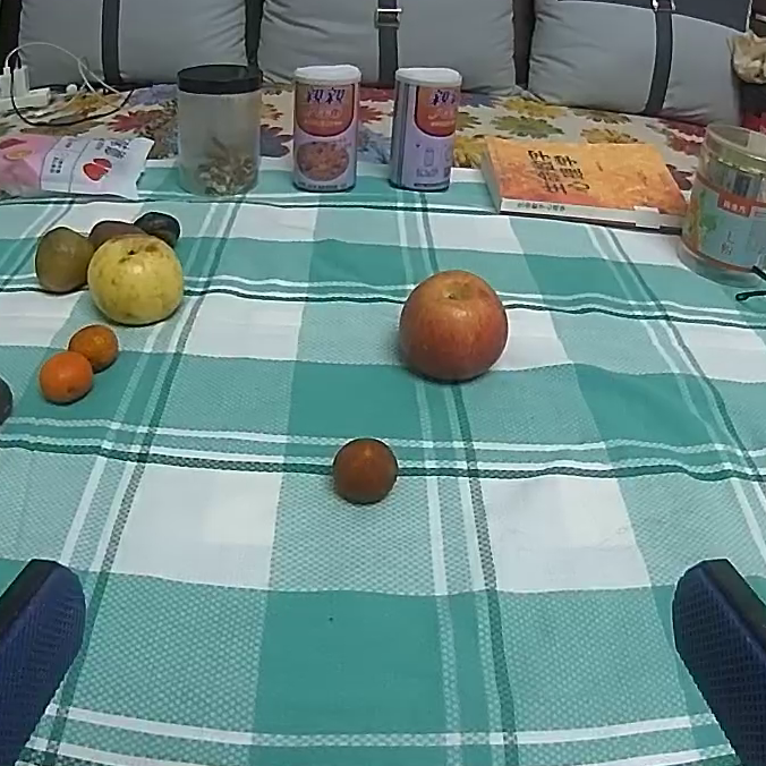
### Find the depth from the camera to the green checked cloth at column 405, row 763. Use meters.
0.230m

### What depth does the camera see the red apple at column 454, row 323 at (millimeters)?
405mm

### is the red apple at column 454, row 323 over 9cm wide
No

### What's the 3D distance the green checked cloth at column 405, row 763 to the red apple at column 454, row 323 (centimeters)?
24.8cm

